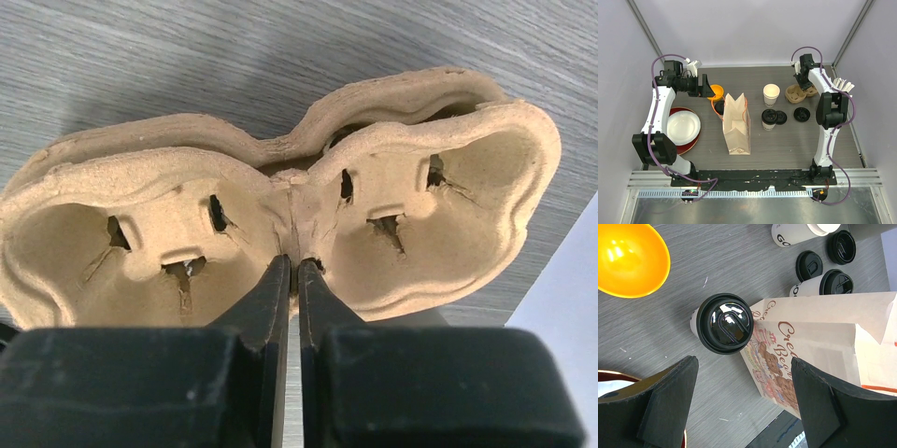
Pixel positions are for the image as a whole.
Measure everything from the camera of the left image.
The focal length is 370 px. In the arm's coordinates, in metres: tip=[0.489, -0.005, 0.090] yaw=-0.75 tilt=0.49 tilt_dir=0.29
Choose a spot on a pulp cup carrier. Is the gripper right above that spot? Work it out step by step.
Pulp cup carrier: pixel (140, 186)
Going straight down, the gripper lands at: (263, 202)
Offset right in the picture ≈ -0.052 m
Offset up in the picture ≈ 0.039 m
Picture right, in the arm's axes = (cos(yaw), sin(yaw)) = (cos(-0.75), sin(-0.75)) = (0.732, -0.682)
Picture up, in the arm's axes = (-sin(yaw), cos(yaw)) = (0.682, 0.732)
Move = offset right * picture right + offset up * picture up = -0.052 * (0.732, -0.682) + 0.039 * (0.682, 0.732) = (-0.011, 0.064) m
Target = tip + move = (0.489, -0.005) + (-0.011, 0.064) = (0.478, 0.059) m
Length of the move = sqrt((-0.011)^2 + 0.064^2) = 0.065 m
Lined up (within 0.02 m)? 0.065 >= 0.02, so no
